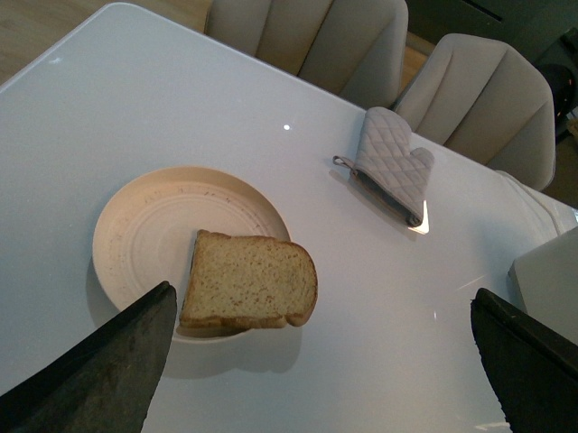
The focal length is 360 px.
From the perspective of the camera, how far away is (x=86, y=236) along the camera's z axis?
0.382 m

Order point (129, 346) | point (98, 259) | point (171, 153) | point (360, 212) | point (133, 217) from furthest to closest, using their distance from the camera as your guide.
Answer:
1. point (360, 212)
2. point (171, 153)
3. point (133, 217)
4. point (98, 259)
5. point (129, 346)

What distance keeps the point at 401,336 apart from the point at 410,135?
0.426 metres

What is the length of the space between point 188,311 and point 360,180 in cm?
37.2

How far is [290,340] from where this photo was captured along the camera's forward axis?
40.3 cm

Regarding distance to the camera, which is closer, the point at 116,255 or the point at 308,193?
the point at 116,255

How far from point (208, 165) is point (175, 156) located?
4.5 centimetres

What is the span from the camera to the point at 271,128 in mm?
609

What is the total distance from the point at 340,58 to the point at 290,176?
452 mm

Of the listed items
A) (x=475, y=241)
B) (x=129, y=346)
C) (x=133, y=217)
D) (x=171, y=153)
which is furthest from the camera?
(x=475, y=241)

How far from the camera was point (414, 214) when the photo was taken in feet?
1.855

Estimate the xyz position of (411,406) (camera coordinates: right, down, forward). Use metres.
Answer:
(0.143, 0.215, 0.415)

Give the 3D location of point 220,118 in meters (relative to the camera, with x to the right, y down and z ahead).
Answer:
(-0.109, -0.165, 0.580)

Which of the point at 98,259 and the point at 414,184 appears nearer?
the point at 98,259

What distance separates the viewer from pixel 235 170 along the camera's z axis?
522 millimetres

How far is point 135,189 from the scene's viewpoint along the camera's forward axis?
1.345 ft

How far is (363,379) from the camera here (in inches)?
16.15

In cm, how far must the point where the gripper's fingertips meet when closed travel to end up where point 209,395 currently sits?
28.9

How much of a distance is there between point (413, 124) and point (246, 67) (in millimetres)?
425

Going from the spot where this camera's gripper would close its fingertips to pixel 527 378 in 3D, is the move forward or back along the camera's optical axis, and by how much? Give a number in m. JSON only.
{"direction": "back", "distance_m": 0.024}

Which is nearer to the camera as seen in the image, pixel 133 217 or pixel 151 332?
pixel 151 332

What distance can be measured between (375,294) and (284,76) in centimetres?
47.6

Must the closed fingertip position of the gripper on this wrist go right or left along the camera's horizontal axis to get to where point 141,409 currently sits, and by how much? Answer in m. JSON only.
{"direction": "left", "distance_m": 0.043}

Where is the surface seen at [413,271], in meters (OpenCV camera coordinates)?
(0.187, 0.075, 0.537)

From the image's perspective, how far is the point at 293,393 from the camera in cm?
37.0

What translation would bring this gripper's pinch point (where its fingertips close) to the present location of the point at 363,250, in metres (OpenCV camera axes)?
(0.101, 0.021, 0.423)

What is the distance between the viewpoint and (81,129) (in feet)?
1.525
